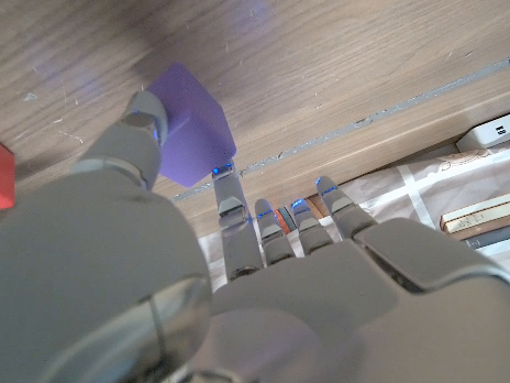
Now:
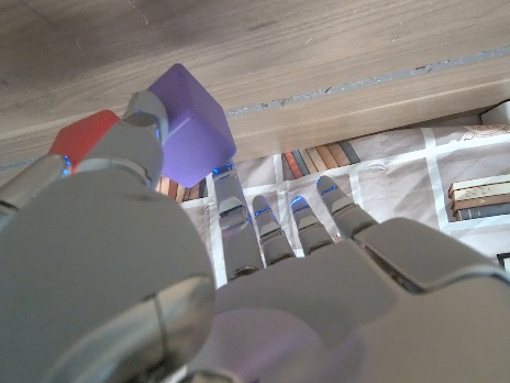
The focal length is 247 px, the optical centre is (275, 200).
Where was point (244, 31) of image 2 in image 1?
hidden
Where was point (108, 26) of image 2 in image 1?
[51, 151]
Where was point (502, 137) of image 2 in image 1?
[479, 161]
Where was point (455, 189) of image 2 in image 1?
[447, 221]
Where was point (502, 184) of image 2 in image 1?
[495, 208]
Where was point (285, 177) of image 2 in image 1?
hidden
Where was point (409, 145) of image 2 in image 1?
[388, 185]
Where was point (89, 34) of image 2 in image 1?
[38, 159]
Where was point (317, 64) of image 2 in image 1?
[256, 138]
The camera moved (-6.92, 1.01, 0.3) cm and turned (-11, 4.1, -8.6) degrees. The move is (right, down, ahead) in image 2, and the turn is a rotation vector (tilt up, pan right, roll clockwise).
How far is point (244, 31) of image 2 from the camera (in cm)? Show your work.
In image 1: hidden, so can't triangulate
Depth by eye ≈ 19.4 cm
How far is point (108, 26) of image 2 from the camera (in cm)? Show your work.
In image 1: (51, 151)
Lens distortion: small, but non-square pixels can throw off triangulation
Depth by eye ≈ 17.0 cm
